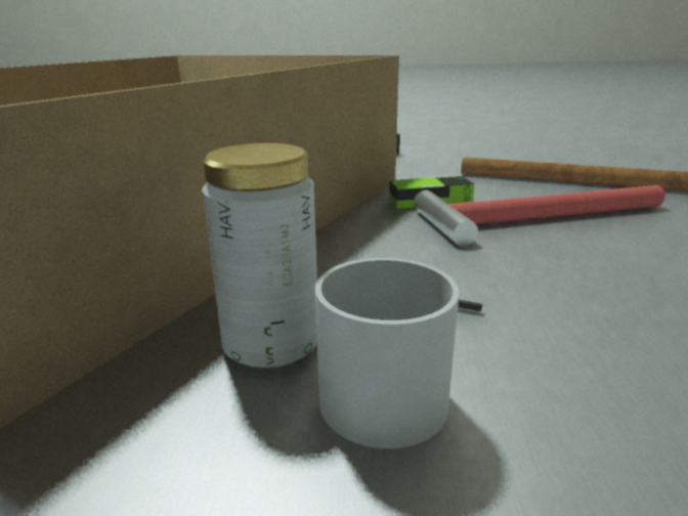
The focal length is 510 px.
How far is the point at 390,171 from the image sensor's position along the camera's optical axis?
720 millimetres

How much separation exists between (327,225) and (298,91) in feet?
0.51

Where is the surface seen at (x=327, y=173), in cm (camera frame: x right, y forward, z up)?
(-1.9, 56.1, 9.3)

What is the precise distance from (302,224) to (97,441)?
0.16 meters

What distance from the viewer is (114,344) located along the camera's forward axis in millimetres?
343

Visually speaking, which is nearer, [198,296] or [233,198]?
[233,198]

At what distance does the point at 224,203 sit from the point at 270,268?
1.82 inches

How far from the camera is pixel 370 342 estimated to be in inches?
9.57

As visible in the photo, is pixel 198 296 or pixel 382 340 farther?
pixel 198 296

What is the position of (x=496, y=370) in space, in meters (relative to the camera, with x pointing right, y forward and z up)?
(0.097, 0.330, -0.072)

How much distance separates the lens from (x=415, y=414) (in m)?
0.26

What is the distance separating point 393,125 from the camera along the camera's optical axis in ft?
2.30

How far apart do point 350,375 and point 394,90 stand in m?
0.51

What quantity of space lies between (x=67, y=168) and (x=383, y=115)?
0.45 metres

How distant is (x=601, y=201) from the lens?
1.928ft

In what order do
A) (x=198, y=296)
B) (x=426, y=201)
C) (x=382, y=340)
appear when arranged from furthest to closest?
(x=426, y=201)
(x=198, y=296)
(x=382, y=340)

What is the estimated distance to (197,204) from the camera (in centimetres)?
39.0

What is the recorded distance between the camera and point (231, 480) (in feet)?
0.82

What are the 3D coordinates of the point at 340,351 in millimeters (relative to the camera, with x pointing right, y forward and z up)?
(-2, 255, -47)

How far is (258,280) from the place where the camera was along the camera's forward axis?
0.30 meters

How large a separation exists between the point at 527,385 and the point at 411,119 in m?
1.02

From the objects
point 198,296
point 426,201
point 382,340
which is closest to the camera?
point 382,340
